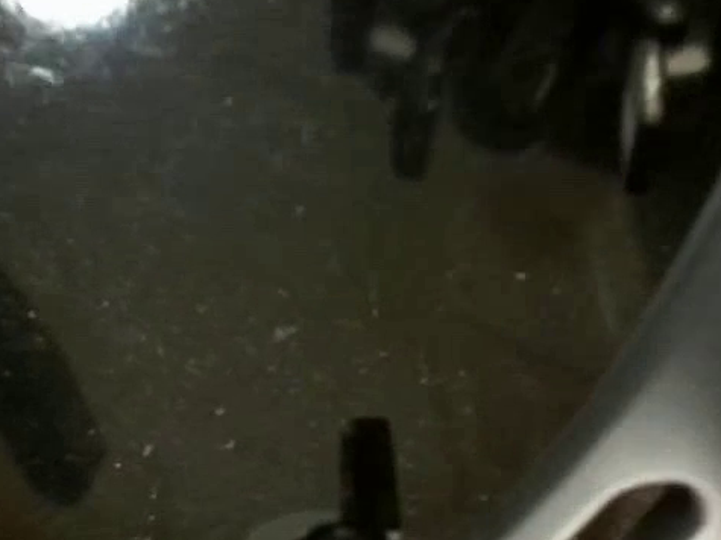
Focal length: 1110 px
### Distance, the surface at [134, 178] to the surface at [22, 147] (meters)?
0.021 m.

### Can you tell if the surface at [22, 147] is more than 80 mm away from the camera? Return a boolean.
True

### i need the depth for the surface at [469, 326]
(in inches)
8.8 in.

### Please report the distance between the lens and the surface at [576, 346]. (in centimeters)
22.4 cm.

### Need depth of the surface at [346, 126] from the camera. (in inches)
8.0 in.

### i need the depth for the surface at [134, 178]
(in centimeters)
21.3 cm.

